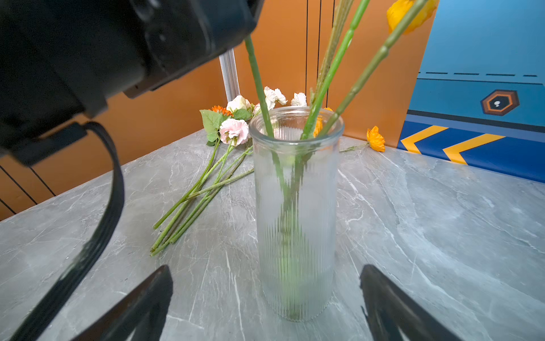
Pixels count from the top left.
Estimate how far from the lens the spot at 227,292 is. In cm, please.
Depth: 24.3 centimetres.
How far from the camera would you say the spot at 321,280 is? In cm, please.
I'd say 18.8 centimetres.
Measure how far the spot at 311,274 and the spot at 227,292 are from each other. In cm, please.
Just about 12.6 centimetres.
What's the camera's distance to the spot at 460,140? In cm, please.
41.3 centimetres.
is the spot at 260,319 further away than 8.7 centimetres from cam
Yes.
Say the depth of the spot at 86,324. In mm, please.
229 millimetres or so.
